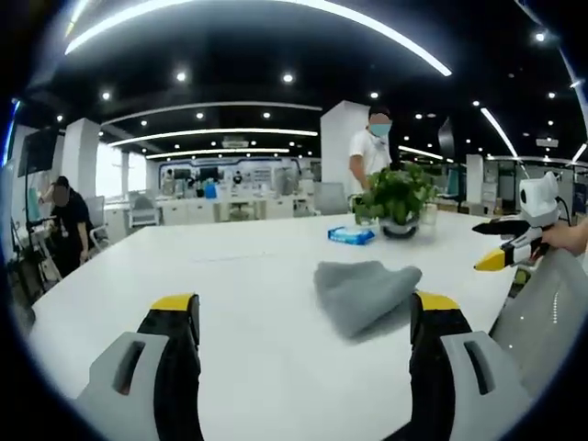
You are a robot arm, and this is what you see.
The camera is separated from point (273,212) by 294.5 cm.
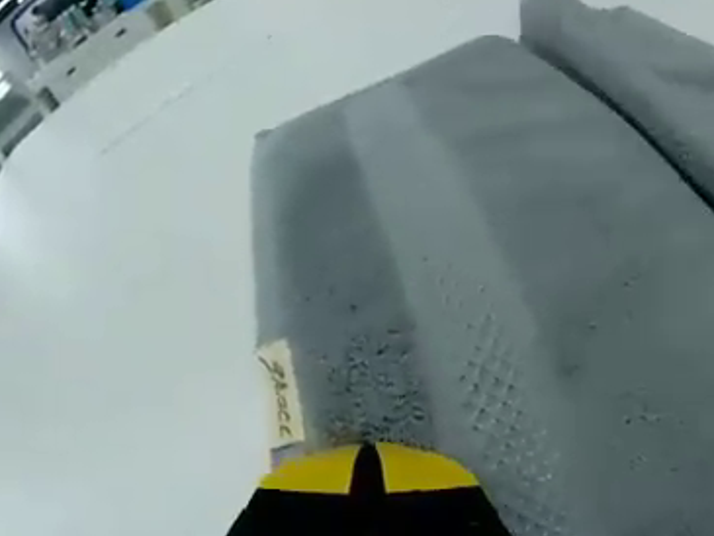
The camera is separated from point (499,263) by 13.7 cm.
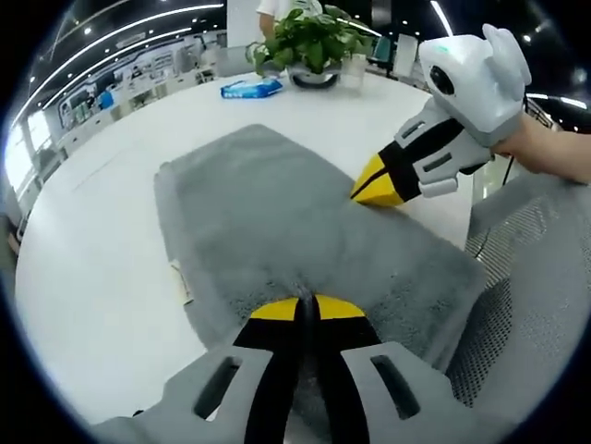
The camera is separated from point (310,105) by 40.8 cm.
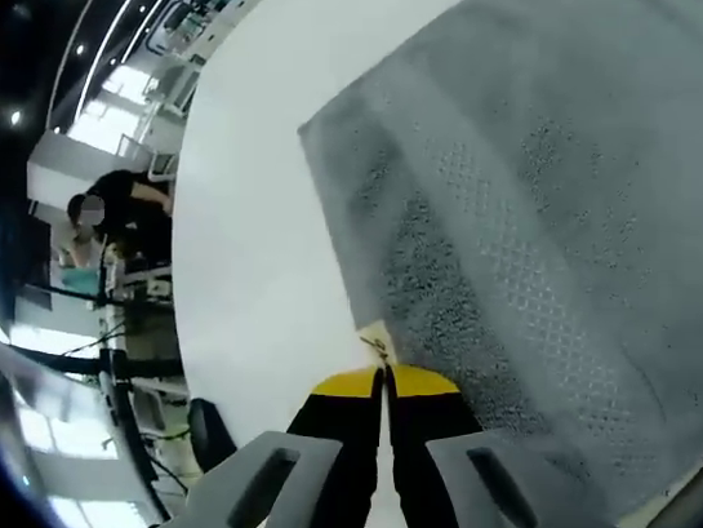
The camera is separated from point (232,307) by 23.4 cm.
